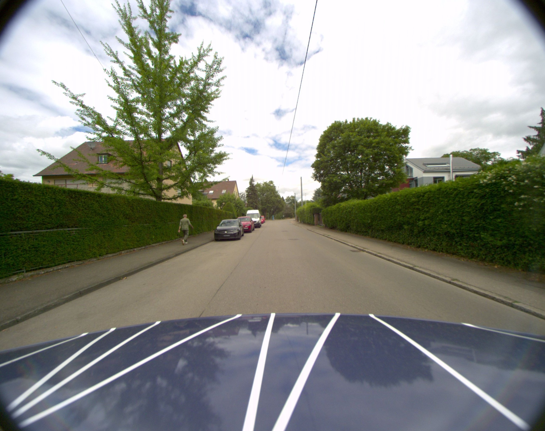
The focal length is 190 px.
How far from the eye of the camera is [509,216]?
4.43 metres

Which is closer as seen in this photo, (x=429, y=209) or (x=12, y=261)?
(x=12, y=261)

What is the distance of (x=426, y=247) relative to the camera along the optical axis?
728 cm

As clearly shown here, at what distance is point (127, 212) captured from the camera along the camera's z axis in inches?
314

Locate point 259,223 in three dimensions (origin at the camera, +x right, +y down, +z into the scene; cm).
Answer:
(-191, 77, 2575)

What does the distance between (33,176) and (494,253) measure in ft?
110

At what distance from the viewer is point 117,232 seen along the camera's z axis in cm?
762

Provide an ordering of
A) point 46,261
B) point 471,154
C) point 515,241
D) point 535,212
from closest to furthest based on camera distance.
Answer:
point 535,212, point 515,241, point 46,261, point 471,154

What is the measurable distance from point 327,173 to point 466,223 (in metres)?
14.9

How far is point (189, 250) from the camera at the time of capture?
387 inches

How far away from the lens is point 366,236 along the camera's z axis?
12039 millimetres

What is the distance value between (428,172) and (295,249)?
121 ft

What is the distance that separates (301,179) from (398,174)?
21818 millimetres

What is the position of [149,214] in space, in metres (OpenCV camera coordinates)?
(-6.13, -0.16, 9.48)

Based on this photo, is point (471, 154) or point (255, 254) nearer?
point (255, 254)

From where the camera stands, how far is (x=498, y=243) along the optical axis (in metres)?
4.74

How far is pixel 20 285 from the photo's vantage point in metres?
4.65

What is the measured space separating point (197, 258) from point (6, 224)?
16.6 feet

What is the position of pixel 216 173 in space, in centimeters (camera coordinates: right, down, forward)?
(-437, -337, 1452)

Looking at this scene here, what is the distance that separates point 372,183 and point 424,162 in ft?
84.2

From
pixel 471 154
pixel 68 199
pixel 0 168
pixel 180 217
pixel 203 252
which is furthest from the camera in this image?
pixel 471 154

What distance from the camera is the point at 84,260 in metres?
6.26
